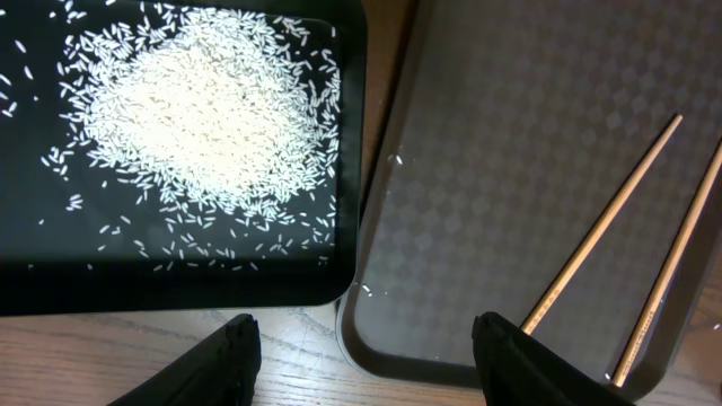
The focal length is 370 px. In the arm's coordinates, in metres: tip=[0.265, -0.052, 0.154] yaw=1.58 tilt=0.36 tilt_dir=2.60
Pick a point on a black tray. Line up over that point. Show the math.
Black tray: pixel (56, 287)
Spot straight below the gripper: (316, 218)
Gap right in the picture ≈ -0.160 m
Gap up in the picture ≈ -0.038 m
Picture right, in the arm's axes = (cos(yaw), sin(yaw)) = (cos(1.58), sin(1.58)) = (-0.009, 1.000)
Picture up, in the arm's axes = (-sin(yaw), cos(yaw)) = (-1.000, -0.009)
Move = gap right × picture right + gap up × picture up = -0.160 × (-0.009, 1.000) + (-0.038) × (-1.000, -0.009) = (0.039, -0.160) m
New position = tip + move = (0.265, -0.052) + (0.039, -0.160) = (0.304, -0.212) m
Length of the move = √(0.039² + (-0.160)²) = 0.165 m
Lined up already (within 0.02 m)? 0.165 ≥ 0.02, so no
